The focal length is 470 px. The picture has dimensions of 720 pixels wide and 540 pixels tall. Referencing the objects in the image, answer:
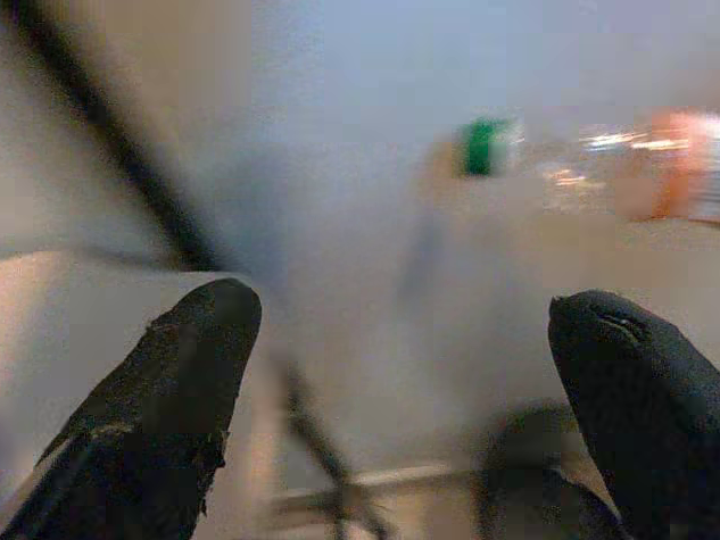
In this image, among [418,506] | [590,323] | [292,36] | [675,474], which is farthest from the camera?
[418,506]

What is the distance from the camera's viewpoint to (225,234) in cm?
30.2

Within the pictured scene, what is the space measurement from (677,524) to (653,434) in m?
0.011

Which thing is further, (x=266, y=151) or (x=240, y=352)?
(x=266, y=151)

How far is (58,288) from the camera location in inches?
10.16

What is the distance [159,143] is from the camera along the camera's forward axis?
24.2 cm

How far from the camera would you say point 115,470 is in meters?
0.057

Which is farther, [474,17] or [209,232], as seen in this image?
[209,232]

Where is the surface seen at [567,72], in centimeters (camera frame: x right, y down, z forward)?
(10.8, -10.3, 24.0)

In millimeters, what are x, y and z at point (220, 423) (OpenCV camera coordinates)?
(-24, 26, 80)

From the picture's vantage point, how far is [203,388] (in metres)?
0.073

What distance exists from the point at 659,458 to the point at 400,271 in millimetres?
292

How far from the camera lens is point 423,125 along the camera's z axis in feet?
0.846

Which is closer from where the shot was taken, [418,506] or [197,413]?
[197,413]

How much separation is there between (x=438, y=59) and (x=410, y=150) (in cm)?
5.4

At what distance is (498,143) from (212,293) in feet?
0.723

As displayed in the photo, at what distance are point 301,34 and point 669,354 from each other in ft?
0.670

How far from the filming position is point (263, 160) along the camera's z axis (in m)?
0.265

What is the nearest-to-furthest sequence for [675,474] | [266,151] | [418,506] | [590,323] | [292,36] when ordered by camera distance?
[675,474] < [590,323] < [292,36] < [266,151] < [418,506]

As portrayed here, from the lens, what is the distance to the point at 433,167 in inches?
10.96

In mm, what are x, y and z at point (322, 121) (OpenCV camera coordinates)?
(-20, -81, 251)

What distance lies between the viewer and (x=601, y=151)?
0.270 metres

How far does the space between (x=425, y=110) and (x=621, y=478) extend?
21.5cm
